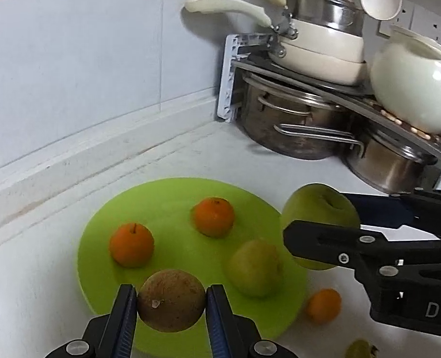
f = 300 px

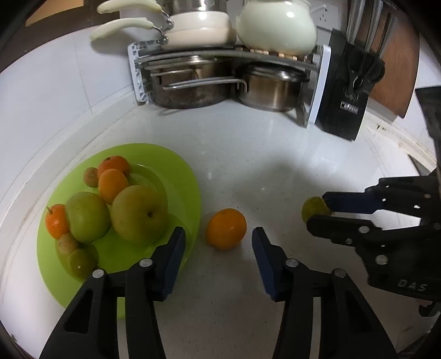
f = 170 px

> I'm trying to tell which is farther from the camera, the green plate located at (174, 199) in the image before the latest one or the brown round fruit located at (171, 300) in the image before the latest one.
The green plate.
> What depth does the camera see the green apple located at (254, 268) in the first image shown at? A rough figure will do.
About 9 inches.
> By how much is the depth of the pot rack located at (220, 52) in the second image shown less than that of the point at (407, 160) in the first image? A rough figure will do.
7 inches.
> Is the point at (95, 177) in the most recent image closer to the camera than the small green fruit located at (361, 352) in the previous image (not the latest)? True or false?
True.
